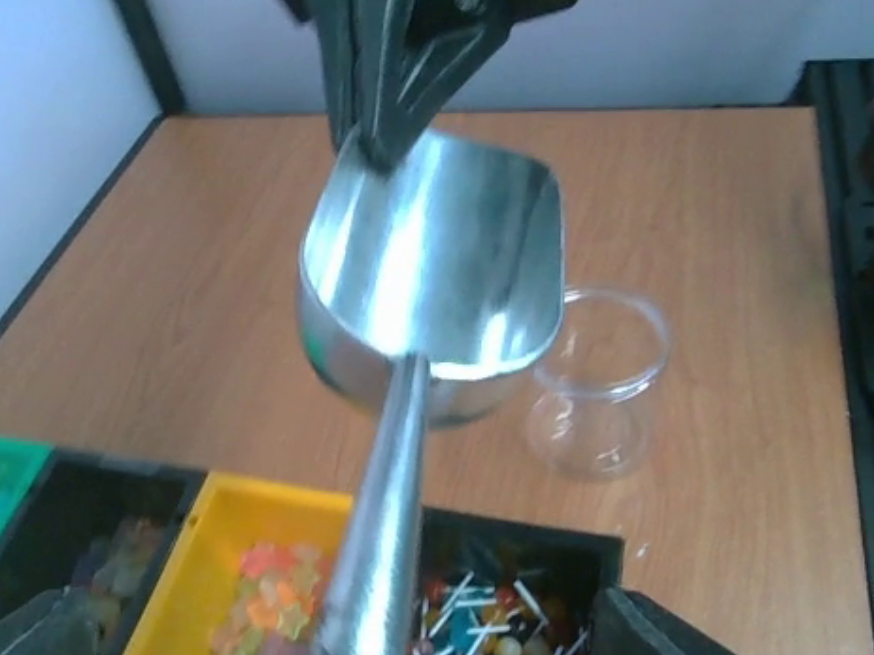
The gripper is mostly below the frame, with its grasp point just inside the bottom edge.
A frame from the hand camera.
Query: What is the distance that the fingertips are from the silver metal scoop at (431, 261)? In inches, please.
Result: I'd put it at 4.8 inches.
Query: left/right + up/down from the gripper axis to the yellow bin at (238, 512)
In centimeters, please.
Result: The gripper should go 6.5 centimeters to the left and 20.0 centimeters down.
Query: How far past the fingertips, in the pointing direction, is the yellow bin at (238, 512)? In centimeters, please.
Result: 30.9 centimeters from the fingertips.
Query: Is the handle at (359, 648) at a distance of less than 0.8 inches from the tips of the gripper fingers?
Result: yes
